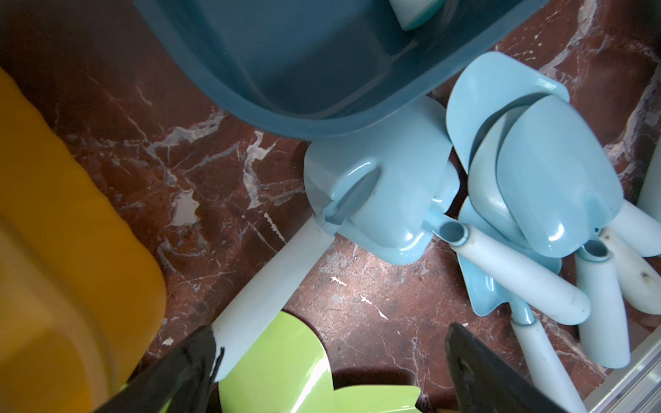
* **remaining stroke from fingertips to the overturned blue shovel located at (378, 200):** 4.9 cm
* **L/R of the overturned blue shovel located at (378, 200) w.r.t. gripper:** Right
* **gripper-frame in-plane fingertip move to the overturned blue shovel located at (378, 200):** Right 2.6 cm; up 3.5 cm
